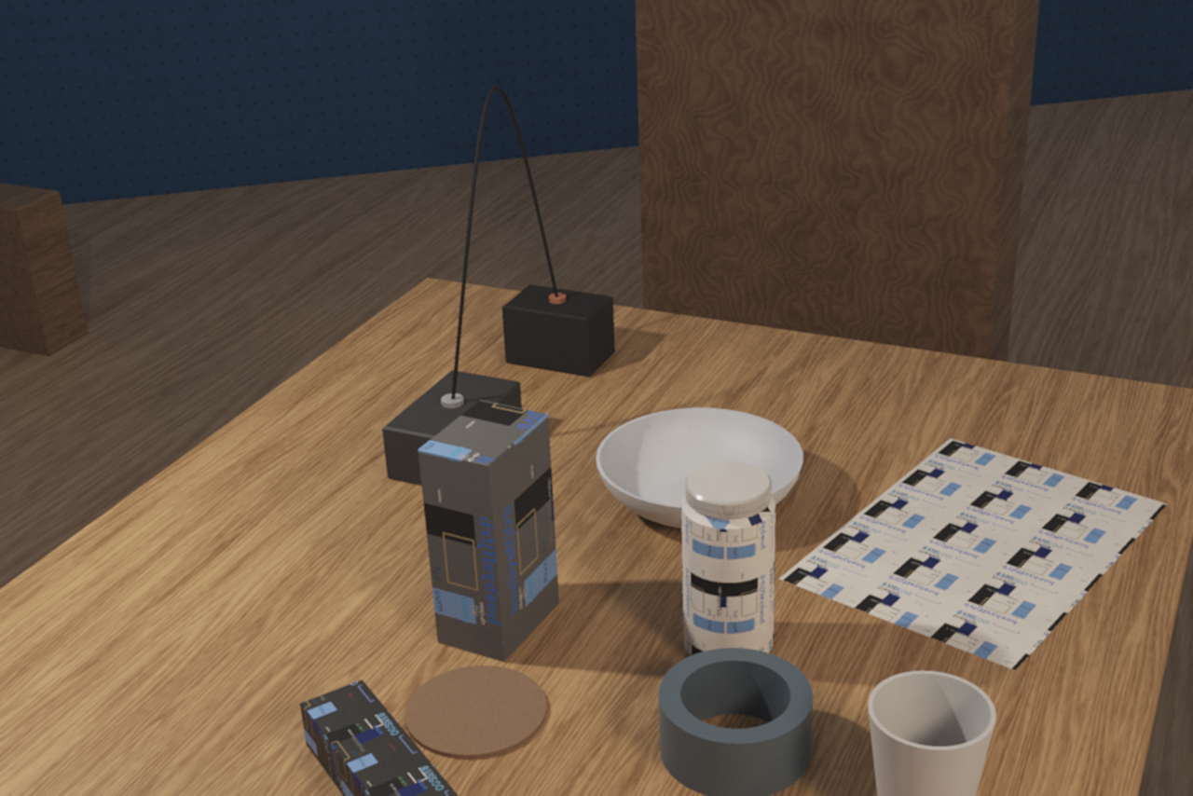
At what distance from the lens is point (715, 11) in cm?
234.7

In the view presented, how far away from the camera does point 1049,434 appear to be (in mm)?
1490

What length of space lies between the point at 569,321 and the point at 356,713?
2.037ft

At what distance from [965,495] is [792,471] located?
158 mm

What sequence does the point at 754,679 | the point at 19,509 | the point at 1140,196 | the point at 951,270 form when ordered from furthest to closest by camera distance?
the point at 1140,196 > the point at 19,509 > the point at 951,270 > the point at 754,679

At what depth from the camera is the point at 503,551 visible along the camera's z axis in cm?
116.6

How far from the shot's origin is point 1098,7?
4451 millimetres

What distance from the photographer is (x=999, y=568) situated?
1.291 m

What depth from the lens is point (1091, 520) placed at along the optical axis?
135.1cm

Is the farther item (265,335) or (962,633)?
(265,335)

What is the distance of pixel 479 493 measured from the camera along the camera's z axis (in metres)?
1.138

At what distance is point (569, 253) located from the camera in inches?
143.58

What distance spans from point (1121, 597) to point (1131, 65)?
367.3cm

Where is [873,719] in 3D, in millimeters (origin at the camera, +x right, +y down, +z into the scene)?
(173, 201, 978)

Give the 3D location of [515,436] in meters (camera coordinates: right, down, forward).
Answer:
(-0.060, 0.029, 1.159)

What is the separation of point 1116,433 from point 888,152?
0.934 m

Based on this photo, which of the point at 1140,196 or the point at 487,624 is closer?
the point at 487,624
